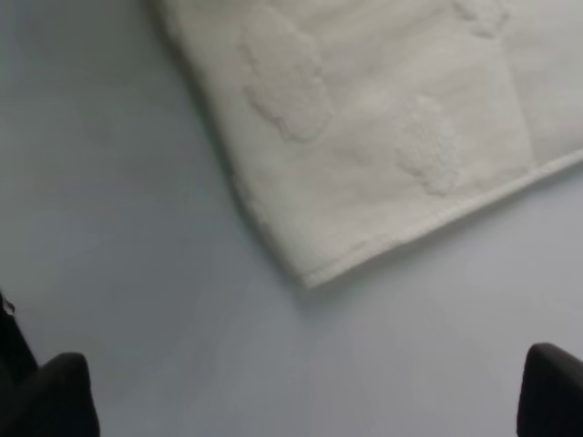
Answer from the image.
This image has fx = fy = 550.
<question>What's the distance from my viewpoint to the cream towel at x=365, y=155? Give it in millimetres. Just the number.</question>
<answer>222</answer>
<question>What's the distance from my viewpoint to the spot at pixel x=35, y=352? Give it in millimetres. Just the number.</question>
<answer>225</answer>
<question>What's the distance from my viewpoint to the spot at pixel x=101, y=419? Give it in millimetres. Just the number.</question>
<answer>235</answer>
